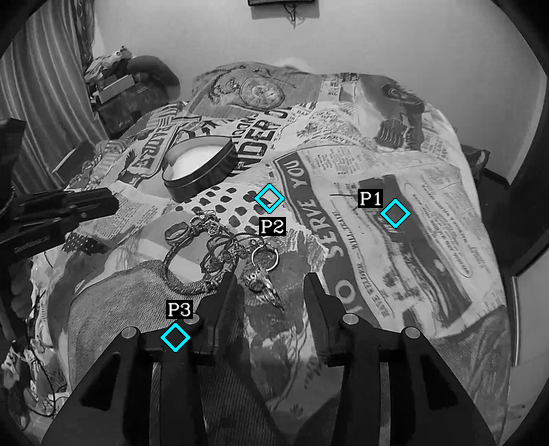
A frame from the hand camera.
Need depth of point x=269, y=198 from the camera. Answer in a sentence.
Seen from the camera, point x=269, y=198 lies at a depth of 0.18 meters.
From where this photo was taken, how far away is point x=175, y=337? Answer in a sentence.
In this image, the depth of point x=175, y=337 is roughly 0.06 meters.
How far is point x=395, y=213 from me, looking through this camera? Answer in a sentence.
From the lens, point x=395, y=213 is about 0.18 meters away.
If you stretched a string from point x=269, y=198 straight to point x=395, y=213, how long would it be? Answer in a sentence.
A string stretched from point x=269, y=198 to point x=395, y=213 would measure 0.13 meters.
